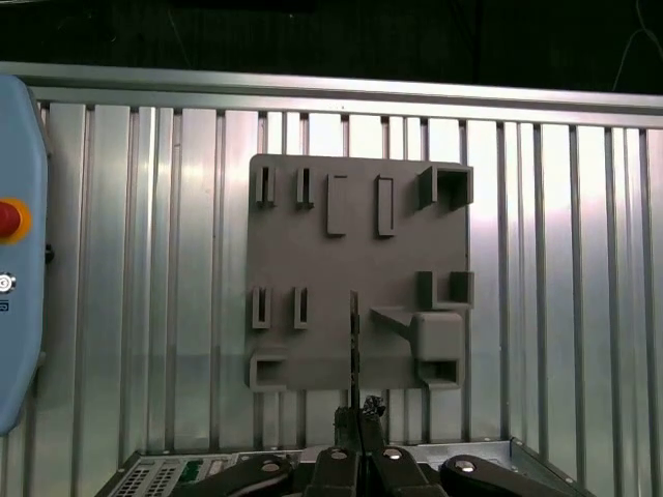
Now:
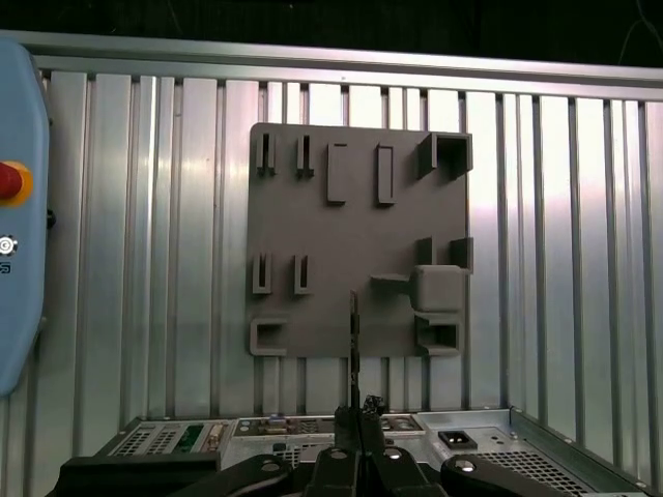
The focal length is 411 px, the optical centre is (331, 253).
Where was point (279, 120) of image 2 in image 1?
[278, 150]
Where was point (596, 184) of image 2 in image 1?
[597, 213]
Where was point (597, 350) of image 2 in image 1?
[597, 380]
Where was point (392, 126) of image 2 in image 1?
[392, 156]
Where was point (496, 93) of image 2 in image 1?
[497, 121]
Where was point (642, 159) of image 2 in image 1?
[643, 187]
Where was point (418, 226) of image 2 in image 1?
[418, 256]
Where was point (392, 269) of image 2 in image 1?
[392, 301]
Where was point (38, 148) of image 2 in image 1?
[37, 184]
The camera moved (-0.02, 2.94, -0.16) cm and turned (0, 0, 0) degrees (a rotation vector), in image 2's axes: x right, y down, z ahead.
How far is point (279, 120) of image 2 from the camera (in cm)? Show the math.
Same point in image 1: (278, 150)
Lens distortion: small
Corrected for the turn = (278, 150) rotated by (0, 0, 0) degrees = (278, 150)
Disparity in y = 150 − 120 = 30 px
Pixels from centre = 150 − 253 = -103 px
Depth = (focal length × move down − pixels from centre × move ahead) ÷ disparity = (411 × 2.94 − (-103) × (-0.16)) ÷ 30 = (1208.34 − 16.48) ÷ 30 = 1191.86 ÷ 30 = 39.7 cm
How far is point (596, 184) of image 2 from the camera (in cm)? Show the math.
Same point in image 1: (597, 213)
Lens distortion: small
Corrected for the turn = (597, 213) rotated by (0, 0, 0) degrees = (597, 213)
Disparity in y = 213 − 184 = 29 px
Pixels from centre = 213 − 253 = -40 px
Depth = (focal length × move down − pixels from centre × move ahead) ÷ disparity = (411 × 2.94 − (-40) × (-0.16)) ÷ 29 = (1208.34 − 6.4) ÷ 29 = 1201.94 ÷ 29 = 41.4 cm
